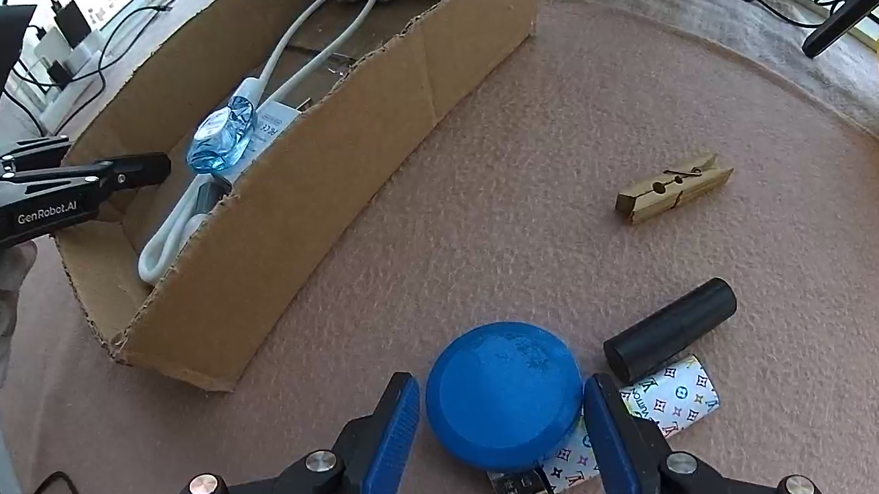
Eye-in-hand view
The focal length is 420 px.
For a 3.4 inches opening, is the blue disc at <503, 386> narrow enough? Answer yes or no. yes
